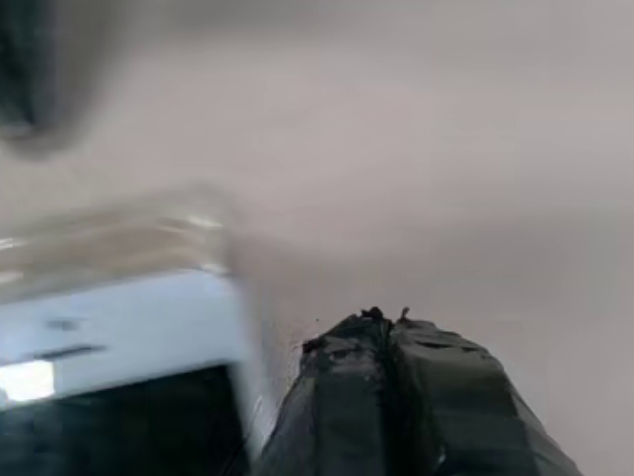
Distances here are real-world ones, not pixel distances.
point-to-point distance pixel (x=497, y=241)–pixel (x=349, y=389)	3 in
closer to viewer pixel (x=349, y=389) vs pixel (x=186, y=434)	Pixel (x=349, y=389)
range to pixel (x=497, y=241)	5 in
pixel (x=159, y=291) camera depth	5 in
depth of pixel (x=157, y=346)	5 in
pixel (x=173, y=361) depth value	5 in
